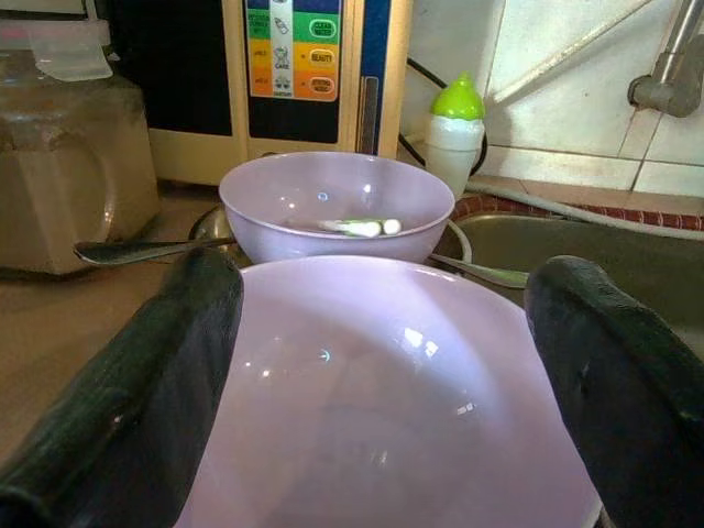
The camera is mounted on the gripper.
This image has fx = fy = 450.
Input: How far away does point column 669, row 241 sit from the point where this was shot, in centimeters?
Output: 43.9 cm.
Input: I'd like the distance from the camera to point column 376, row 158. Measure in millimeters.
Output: 326 mm.
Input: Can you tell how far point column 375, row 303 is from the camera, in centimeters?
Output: 19.5 cm.
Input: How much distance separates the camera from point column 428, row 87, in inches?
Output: 18.5 in.
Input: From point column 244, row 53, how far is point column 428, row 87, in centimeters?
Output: 22.1 cm.
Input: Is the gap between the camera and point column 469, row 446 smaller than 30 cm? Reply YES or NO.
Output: YES.
